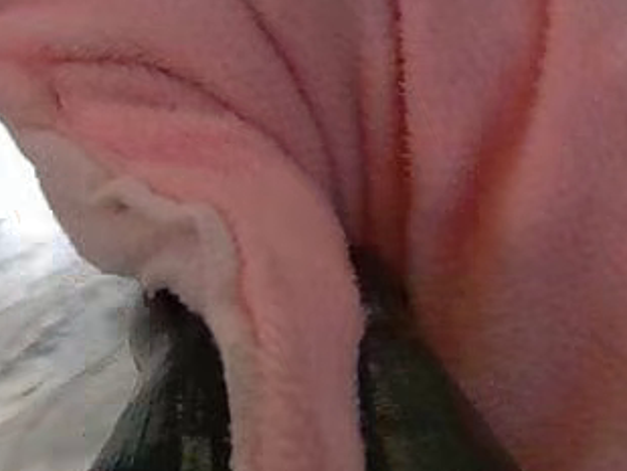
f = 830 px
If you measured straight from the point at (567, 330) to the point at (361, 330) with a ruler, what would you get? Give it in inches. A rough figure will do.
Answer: approx 1 inch
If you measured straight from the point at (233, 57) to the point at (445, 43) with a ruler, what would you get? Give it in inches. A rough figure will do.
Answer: approx 1 inch
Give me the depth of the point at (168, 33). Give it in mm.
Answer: The point at (168, 33) sits about 88 millimeters away.
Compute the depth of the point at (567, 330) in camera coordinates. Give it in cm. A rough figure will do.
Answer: Approximately 9 centimeters.
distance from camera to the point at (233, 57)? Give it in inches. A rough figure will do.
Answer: About 3 inches.
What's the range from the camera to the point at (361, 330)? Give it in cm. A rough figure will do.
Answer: 7 centimeters, roughly.
